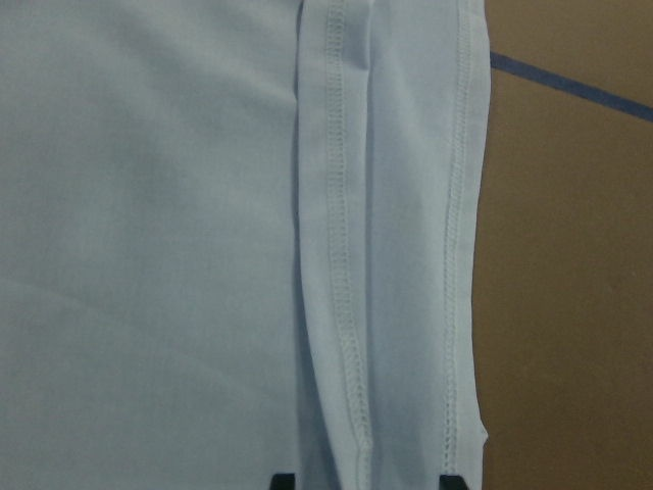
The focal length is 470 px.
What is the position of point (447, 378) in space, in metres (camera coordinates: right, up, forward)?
(0.048, -0.054, 0.188)

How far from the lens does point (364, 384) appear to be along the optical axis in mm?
178

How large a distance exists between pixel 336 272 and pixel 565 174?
5.42 inches

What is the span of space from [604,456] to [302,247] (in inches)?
6.14

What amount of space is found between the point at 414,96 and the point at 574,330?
132 mm

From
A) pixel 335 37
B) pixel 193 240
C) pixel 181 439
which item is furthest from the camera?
pixel 335 37

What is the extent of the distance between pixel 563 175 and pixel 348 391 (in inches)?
6.23

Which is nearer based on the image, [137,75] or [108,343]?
[108,343]

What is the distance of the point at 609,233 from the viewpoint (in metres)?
0.24

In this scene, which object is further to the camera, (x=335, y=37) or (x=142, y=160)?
(x=335, y=37)

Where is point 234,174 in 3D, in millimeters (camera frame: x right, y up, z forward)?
(-38, 28, 191)

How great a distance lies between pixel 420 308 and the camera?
19.4 cm

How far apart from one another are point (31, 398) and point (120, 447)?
0.03 m

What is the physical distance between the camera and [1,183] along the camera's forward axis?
0.17 meters

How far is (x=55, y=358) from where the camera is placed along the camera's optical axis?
0.16 m

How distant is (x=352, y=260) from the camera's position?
192mm

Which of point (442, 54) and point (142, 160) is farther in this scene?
point (442, 54)

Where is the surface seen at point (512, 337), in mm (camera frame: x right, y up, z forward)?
(80, -41, 205)

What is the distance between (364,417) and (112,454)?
0.283 ft

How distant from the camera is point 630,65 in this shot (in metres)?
0.28

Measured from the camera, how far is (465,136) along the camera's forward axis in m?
0.23

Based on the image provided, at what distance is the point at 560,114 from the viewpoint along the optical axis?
0.830 ft

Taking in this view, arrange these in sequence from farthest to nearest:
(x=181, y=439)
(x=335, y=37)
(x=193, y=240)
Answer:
(x=335, y=37), (x=193, y=240), (x=181, y=439)
